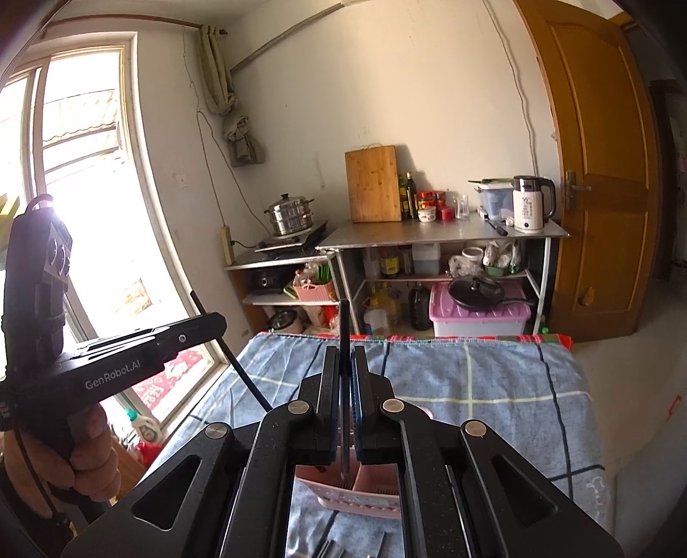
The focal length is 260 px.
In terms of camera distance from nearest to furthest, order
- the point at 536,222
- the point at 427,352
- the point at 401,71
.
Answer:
the point at 427,352
the point at 536,222
the point at 401,71

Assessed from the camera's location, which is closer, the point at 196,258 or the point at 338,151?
the point at 196,258

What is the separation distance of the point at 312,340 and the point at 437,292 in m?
0.982

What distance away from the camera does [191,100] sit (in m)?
1.103

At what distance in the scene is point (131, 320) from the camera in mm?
2999

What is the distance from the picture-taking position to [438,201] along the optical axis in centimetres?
135.2

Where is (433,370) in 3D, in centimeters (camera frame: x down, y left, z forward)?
(15.5, -17.3, 46.5)

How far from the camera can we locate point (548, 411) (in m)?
0.297

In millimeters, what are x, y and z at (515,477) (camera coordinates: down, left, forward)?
(48, -44, 43)

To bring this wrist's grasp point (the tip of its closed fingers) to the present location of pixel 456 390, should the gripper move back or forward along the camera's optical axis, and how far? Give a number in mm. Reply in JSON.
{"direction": "forward", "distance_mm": 280}

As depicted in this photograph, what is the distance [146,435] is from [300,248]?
4.241ft

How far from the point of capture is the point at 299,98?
4.410 feet

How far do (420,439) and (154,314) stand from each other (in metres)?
3.957

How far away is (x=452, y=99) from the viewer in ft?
3.550

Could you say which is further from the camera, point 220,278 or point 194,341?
point 220,278

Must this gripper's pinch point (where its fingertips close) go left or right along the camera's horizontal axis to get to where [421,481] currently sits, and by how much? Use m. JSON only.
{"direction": "right", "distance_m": 0.017}

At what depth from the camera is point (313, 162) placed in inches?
60.42

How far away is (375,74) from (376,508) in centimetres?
176.5

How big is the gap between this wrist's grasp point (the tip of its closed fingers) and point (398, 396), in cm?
35.8

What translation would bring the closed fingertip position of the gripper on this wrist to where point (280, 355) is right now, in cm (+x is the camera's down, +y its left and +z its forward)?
(12.5, 14.8, 48.1)

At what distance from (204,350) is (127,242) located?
7.008 ft

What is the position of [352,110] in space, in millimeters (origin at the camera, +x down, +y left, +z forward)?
(-1044, -61, 1303)

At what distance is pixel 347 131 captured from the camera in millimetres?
1380

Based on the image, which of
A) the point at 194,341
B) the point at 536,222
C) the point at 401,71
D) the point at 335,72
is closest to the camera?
the point at 194,341

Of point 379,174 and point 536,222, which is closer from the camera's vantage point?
point 536,222

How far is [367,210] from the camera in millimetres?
1507

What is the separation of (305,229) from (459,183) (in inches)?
35.98
